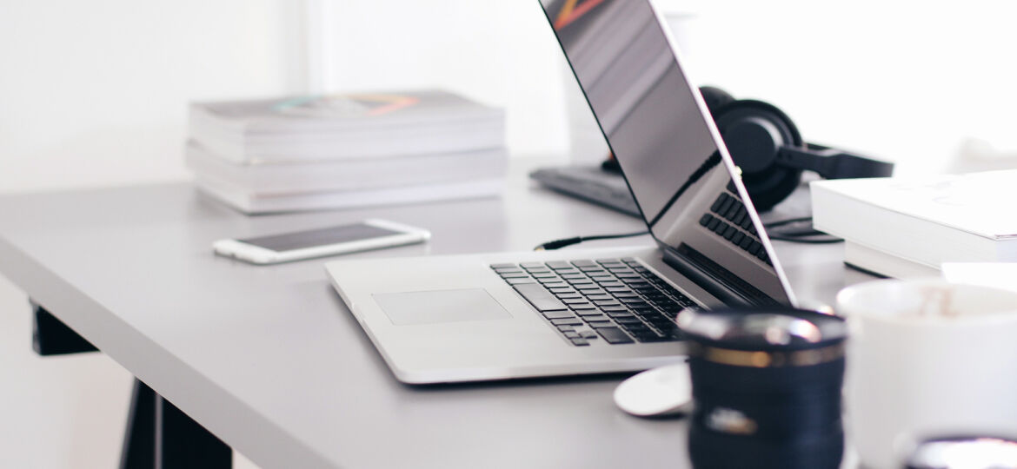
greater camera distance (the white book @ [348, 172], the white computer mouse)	the white book
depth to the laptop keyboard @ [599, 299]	1.17 metres
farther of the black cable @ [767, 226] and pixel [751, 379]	the black cable @ [767, 226]
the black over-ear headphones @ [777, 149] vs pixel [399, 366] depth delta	0.41 metres
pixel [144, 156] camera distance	1.94 metres
